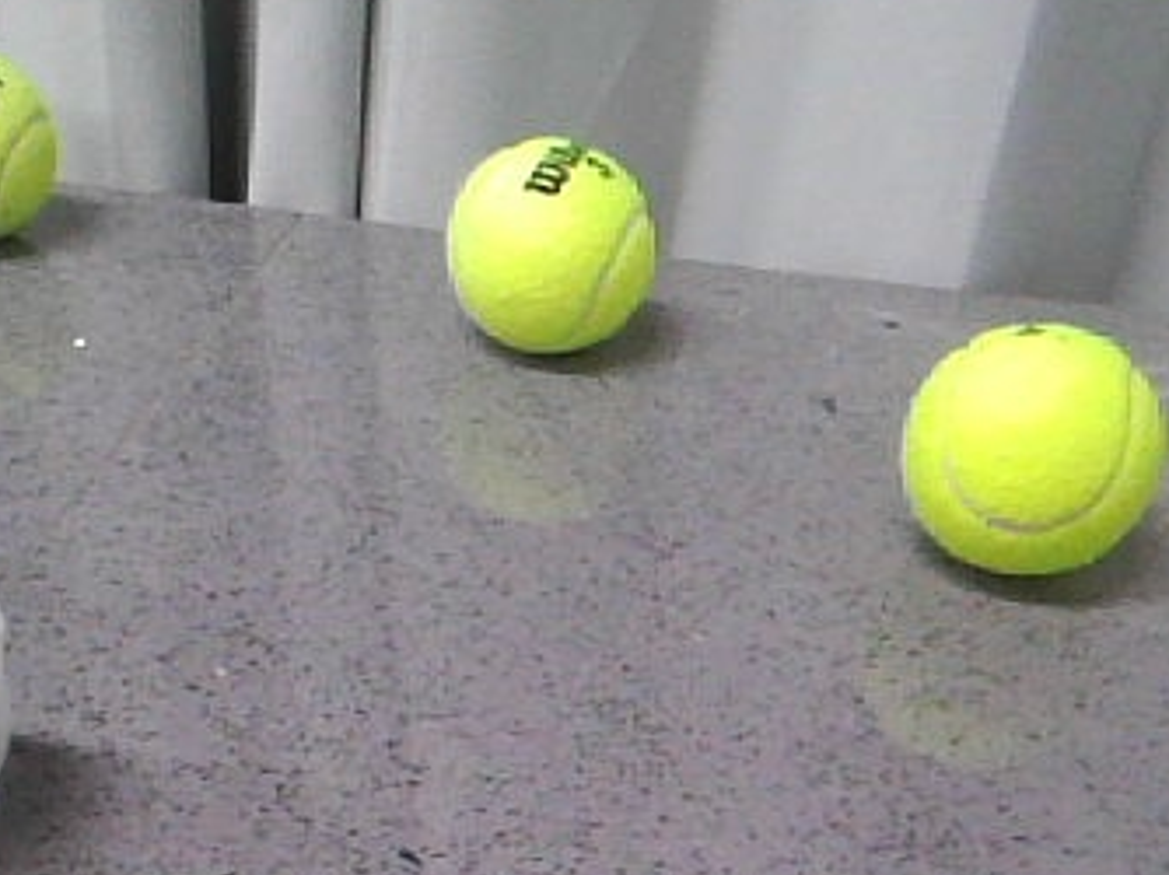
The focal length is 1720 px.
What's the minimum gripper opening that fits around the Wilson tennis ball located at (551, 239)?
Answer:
6.6 cm
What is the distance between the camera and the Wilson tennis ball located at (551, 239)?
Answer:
53.6 cm
